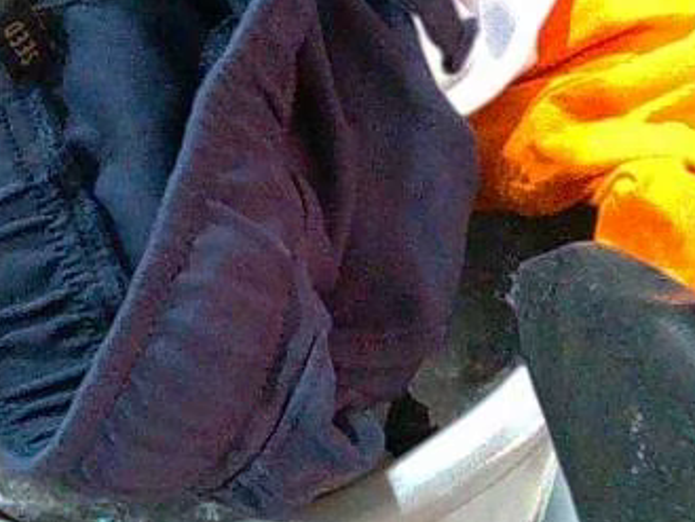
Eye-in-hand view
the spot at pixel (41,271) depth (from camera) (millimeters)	176
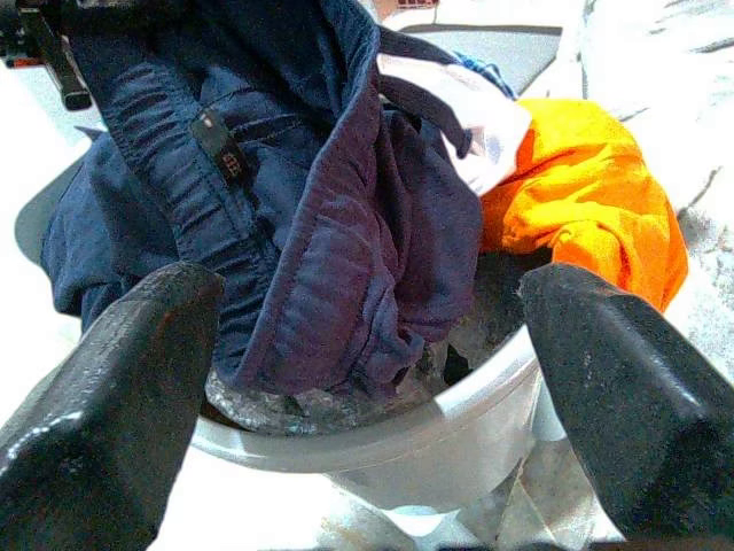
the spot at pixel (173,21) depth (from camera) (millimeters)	203
